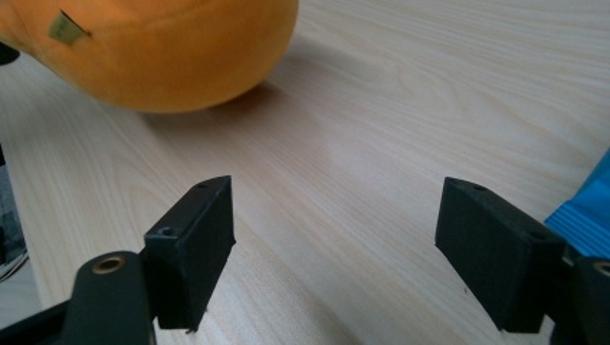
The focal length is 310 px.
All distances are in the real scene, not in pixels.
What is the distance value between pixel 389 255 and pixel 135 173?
0.167m

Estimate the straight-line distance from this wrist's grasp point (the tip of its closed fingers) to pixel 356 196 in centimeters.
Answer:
5.1

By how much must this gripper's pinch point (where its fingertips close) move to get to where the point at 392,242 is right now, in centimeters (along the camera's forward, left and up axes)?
(2.9, -3.1, -2.3)

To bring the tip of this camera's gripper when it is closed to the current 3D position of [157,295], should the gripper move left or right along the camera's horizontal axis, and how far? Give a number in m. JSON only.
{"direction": "left", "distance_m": 0.040}

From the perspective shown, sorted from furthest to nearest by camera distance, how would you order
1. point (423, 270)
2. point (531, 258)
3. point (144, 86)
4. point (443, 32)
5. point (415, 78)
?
point (443, 32) > point (415, 78) > point (144, 86) > point (423, 270) > point (531, 258)

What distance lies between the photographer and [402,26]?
0.241 m

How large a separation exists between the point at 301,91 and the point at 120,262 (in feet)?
0.582

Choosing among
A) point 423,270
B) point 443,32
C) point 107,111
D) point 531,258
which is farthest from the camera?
point 107,111

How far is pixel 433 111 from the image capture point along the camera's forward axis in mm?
183

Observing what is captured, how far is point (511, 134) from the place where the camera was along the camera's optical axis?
0.162 meters

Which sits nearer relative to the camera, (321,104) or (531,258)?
(531,258)

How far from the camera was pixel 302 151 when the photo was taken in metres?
0.185

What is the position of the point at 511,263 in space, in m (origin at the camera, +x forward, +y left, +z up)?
(0.067, -0.045, -0.020)

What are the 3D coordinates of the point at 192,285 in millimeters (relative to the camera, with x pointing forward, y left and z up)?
(67, 24, -24)

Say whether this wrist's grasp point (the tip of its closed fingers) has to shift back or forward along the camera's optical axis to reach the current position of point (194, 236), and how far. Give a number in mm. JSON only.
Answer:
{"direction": "back", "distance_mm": 43}

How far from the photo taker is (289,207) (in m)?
0.164

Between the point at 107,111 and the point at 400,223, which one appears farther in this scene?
the point at 107,111

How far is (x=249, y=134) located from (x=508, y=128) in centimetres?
15.0

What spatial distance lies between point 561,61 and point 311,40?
169mm

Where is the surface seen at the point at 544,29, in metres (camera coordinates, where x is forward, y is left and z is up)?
(0.205, -0.159, 0.095)

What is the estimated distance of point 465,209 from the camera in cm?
8.5

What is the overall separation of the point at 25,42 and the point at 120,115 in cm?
10.2

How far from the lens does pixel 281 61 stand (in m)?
0.248

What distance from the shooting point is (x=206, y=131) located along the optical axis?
0.707 feet

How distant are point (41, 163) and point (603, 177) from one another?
1.072 feet

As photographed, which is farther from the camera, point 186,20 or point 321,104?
point 321,104

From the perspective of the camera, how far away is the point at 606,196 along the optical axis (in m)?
0.100
